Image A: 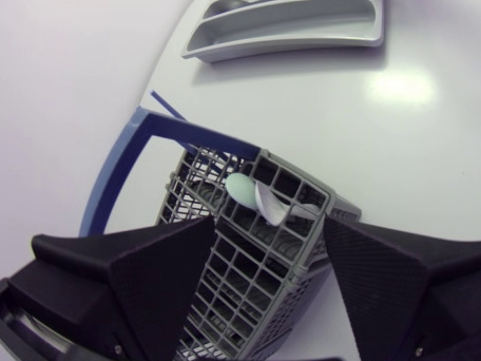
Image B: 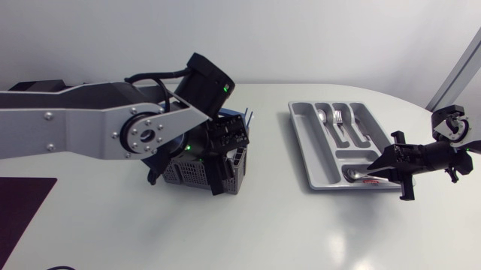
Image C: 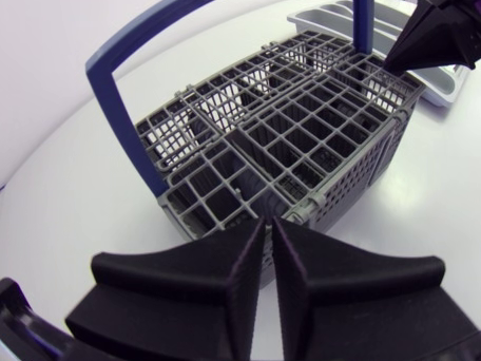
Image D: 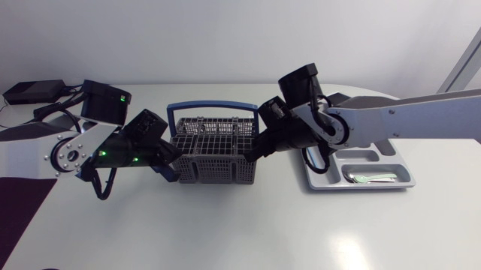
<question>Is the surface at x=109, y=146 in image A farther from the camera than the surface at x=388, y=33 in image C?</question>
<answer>yep</answer>
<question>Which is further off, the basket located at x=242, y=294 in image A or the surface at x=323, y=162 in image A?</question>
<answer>the surface at x=323, y=162 in image A</answer>
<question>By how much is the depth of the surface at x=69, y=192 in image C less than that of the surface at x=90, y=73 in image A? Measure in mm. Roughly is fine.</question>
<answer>155mm</answer>
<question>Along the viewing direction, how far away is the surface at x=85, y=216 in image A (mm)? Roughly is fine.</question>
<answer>110mm</answer>
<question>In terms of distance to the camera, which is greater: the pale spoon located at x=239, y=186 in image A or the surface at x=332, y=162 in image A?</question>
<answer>the surface at x=332, y=162 in image A</answer>
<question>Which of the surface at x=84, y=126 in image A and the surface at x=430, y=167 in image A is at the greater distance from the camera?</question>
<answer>the surface at x=84, y=126 in image A</answer>
